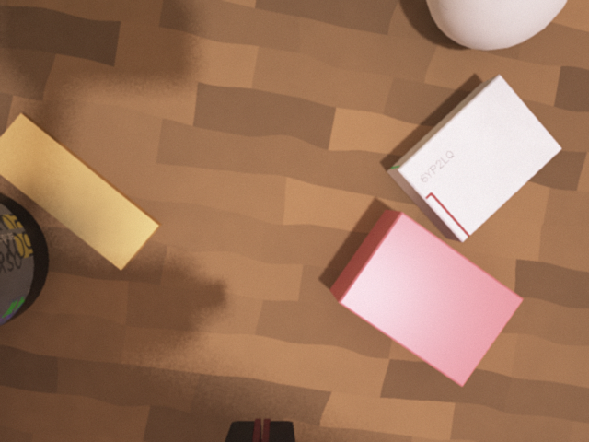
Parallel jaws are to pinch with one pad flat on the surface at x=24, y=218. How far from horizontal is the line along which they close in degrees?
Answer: 0°.
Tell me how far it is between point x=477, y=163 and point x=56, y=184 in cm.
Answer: 19.6 centimeters.
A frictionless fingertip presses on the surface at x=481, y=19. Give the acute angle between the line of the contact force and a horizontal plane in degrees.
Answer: 26°.
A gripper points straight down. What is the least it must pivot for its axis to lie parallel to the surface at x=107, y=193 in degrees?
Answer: 90°.
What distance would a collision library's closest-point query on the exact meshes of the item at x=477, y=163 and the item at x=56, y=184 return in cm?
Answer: 11.4 centimeters.
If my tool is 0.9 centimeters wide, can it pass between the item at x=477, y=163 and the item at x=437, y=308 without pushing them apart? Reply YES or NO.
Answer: NO.
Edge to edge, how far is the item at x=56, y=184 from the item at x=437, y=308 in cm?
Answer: 8.9 centimeters.
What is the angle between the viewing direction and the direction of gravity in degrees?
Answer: 5°.
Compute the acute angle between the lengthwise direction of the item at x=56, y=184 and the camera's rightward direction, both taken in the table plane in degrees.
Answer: 40°.
